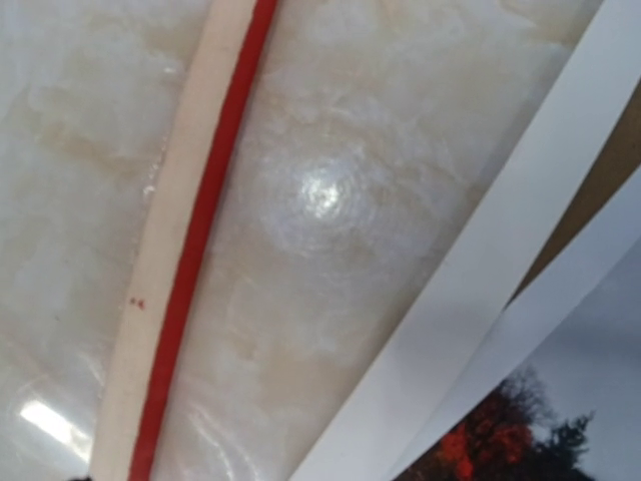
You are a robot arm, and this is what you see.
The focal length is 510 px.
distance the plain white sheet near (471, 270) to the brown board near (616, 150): 7 cm
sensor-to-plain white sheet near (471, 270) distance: 16 cm
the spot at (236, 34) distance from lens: 16 cm
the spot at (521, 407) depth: 16 cm
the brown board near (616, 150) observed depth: 16 cm
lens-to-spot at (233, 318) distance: 18 cm
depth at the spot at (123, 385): 16 cm
